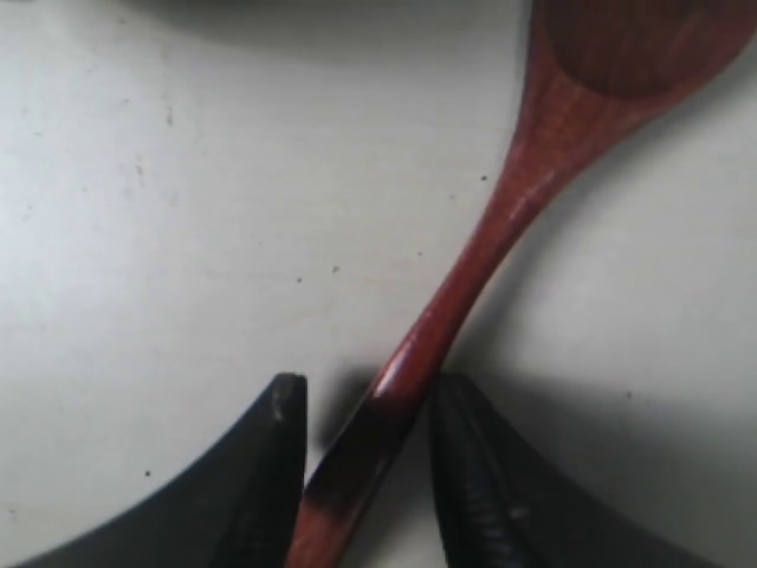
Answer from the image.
Input: Lateral offset, tool tip to the dark red wooden spoon?
Output: 1.7 inches right or so.
Input: Along the tool's up/down axis, how far is the dark red wooden spoon from the gripper's pointing line?
Output: Just 2.7 inches up.
Input: What forward advance puts the fingertips level with the dark red wooden spoon?
Output: Something like 0.5 inches.
